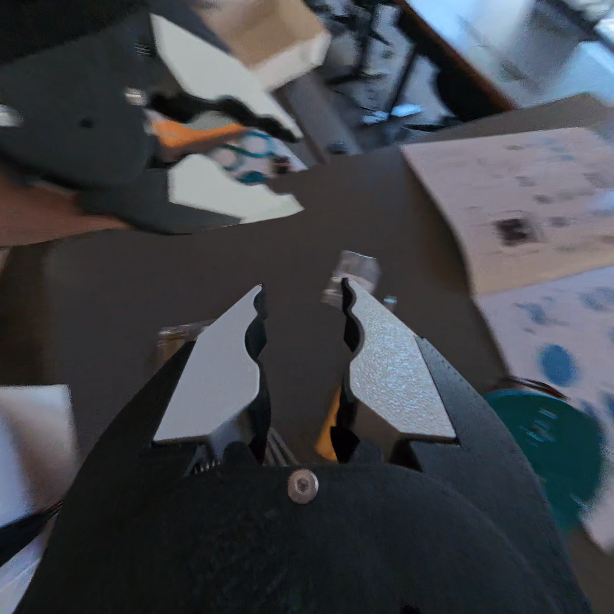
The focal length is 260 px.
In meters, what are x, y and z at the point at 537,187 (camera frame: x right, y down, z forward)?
(0.265, -0.138, 0.296)

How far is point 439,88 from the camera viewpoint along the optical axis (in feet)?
5.138

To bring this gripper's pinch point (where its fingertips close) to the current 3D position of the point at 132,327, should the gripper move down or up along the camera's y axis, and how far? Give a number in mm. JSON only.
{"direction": "down", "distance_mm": 30}

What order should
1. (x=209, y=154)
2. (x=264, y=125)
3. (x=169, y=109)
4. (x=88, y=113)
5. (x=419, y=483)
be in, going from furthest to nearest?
(x=209, y=154)
(x=264, y=125)
(x=169, y=109)
(x=88, y=113)
(x=419, y=483)

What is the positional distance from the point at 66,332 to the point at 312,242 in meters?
0.220

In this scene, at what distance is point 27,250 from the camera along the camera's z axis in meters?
1.197

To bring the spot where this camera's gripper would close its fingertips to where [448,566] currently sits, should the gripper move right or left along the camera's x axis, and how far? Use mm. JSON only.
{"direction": "right", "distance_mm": 24}

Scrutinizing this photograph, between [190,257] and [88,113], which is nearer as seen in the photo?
[88,113]

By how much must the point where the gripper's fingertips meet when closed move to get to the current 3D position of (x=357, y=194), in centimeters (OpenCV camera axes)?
(5.7, -11.1, 13.0)

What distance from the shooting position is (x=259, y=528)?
1.76 inches

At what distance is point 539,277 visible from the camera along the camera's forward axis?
10.52 inches

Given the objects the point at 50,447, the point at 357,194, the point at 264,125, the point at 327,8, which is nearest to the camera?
the point at 264,125

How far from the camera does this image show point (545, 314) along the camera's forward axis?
25.5cm

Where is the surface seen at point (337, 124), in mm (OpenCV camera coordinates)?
(120, -714, 1009)

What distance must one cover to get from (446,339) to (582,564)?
0.182 metres

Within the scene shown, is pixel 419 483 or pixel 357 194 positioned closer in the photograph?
pixel 419 483

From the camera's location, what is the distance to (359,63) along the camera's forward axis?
2.096m

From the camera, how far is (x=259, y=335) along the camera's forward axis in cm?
10.6

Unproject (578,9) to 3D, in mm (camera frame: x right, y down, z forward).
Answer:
(1409, -1544, 1338)

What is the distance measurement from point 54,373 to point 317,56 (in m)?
1.122

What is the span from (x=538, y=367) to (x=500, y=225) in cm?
14.4

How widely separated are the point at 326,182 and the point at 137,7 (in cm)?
20.6

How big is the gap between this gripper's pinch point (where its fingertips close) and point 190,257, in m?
0.139

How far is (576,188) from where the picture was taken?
11.77 inches

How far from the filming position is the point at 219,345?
3.56 inches

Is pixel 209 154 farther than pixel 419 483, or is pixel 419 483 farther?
pixel 209 154

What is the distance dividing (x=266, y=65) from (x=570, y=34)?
172.2cm
